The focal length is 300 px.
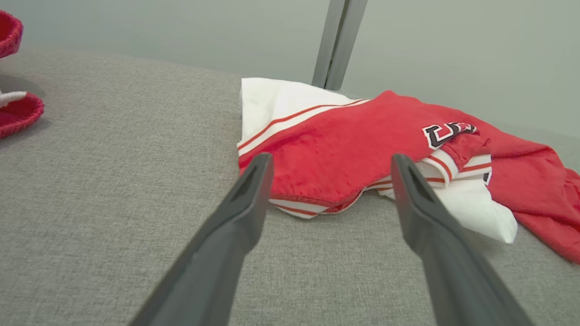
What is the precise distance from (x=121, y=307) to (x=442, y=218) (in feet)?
0.545

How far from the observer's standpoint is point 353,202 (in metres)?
0.222

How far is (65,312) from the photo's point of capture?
0.158 meters

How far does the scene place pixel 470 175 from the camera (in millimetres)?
232

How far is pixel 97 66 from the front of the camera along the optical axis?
1.165 ft

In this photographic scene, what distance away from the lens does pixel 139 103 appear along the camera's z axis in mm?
298

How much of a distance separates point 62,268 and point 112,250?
24 millimetres

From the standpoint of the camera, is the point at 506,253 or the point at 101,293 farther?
the point at 506,253

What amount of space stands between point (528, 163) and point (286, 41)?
0.532 m

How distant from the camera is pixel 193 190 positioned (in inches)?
8.84

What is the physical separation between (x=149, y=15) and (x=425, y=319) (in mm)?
701

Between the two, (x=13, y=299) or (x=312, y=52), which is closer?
(x=13, y=299)

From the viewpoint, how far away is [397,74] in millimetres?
709

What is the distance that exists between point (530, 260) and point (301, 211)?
0.637 ft

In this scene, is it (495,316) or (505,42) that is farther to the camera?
(505,42)

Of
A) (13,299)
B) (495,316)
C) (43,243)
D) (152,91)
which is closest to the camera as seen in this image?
(495,316)

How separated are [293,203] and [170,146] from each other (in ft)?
0.394

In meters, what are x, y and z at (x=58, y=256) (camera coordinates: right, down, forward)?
(-0.129, 0.052, 0.177)

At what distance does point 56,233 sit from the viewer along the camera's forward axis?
0.612ft

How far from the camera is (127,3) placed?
599mm

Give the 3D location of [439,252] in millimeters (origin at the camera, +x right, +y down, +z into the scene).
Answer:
(36, 21, 67)

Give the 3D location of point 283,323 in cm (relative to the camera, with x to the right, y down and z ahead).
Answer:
(-0.3, 8.9, 16.7)

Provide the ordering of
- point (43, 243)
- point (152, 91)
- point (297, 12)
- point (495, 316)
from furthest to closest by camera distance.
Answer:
point (297, 12)
point (152, 91)
point (43, 243)
point (495, 316)
